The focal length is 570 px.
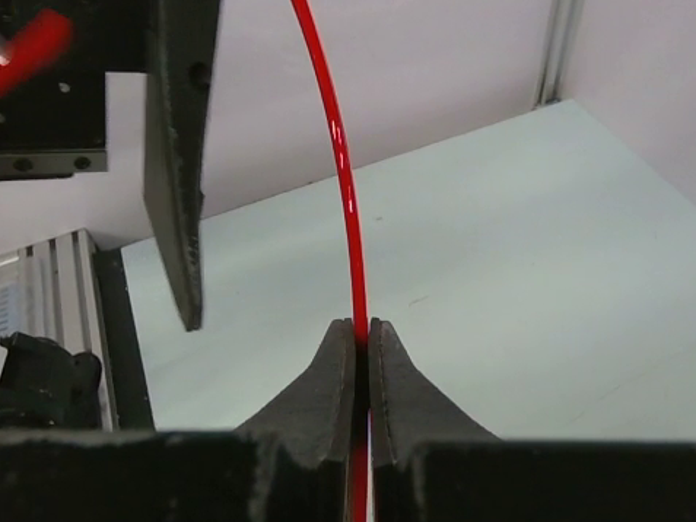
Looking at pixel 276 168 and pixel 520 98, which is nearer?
pixel 276 168

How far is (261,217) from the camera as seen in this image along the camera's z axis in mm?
780

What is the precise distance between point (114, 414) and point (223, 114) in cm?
39.2

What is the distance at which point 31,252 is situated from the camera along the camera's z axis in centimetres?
76.8

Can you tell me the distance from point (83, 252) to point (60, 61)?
61.5cm

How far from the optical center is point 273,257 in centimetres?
73.1

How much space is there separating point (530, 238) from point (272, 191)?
386mm

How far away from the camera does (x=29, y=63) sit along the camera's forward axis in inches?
7.71

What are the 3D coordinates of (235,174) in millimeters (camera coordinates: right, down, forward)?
(-160, -124, 825)

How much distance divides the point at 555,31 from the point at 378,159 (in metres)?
0.324

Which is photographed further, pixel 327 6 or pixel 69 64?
pixel 327 6

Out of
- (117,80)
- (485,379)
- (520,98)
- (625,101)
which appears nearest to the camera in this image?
(485,379)

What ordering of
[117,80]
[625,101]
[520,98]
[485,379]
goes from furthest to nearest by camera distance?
[520,98], [625,101], [117,80], [485,379]

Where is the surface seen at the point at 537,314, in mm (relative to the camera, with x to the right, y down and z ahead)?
(214, 60, 636)

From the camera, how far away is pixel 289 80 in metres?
0.752

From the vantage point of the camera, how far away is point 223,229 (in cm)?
77.2

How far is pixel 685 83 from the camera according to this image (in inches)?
26.52

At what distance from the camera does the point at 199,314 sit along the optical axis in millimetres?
192

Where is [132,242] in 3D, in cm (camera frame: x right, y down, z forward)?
(-31.4, -2.6, 84.1)

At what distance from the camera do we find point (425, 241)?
722mm

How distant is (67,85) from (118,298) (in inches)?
21.17

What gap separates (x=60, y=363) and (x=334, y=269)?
31.9cm
